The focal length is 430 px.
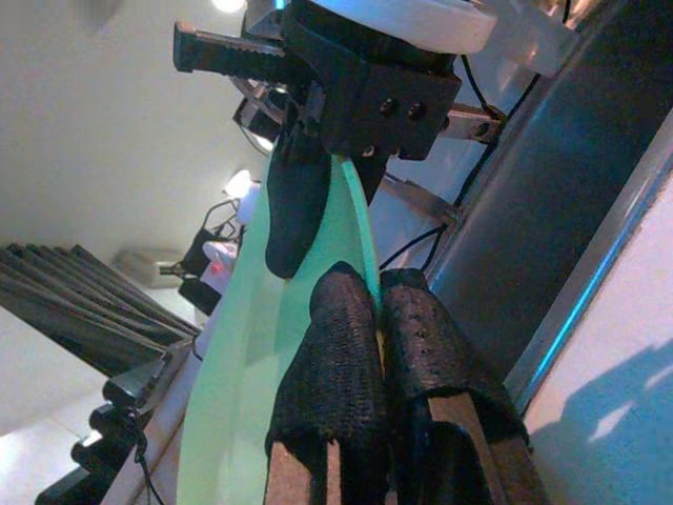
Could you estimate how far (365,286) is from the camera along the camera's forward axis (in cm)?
8.7

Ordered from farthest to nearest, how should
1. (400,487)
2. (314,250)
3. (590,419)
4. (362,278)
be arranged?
(314,250), (590,419), (362,278), (400,487)

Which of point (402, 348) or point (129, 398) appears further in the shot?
point (129, 398)

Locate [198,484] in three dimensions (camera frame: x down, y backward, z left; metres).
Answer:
(0.110, -0.207, 0.069)

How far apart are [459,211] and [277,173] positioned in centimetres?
43.2

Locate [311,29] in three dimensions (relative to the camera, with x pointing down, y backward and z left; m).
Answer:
(-0.070, -0.128, 0.009)

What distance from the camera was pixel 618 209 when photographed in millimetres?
183

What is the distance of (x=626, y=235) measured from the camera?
169 mm

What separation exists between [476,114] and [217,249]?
0.558 metres

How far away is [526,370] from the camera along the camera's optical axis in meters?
0.182

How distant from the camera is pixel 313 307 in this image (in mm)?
80

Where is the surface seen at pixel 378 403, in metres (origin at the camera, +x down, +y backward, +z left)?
(0.020, -0.060, -0.005)

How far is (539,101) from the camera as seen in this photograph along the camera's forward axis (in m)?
0.508

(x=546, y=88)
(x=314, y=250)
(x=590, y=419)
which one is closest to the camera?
(x=590, y=419)

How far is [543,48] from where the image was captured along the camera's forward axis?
0.500m

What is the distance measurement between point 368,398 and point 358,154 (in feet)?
0.312

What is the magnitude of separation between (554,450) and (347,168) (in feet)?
0.381

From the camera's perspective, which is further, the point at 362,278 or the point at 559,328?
the point at 559,328

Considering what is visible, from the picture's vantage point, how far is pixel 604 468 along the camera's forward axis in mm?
124

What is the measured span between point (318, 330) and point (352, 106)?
77 millimetres

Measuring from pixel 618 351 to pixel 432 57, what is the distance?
112 mm

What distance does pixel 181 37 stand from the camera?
0.479 ft

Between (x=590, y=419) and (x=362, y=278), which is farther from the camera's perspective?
(x=590, y=419)
